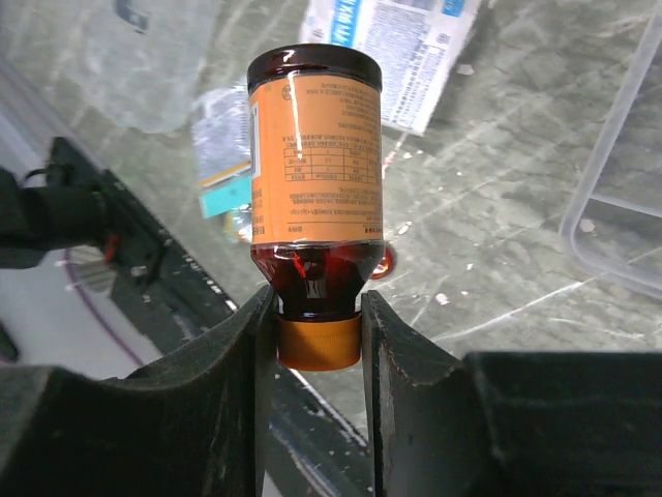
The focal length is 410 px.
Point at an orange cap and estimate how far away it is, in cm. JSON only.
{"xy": [308, 346], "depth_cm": 12.6}
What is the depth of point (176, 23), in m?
0.340
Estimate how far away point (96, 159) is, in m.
0.429
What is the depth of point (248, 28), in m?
0.306
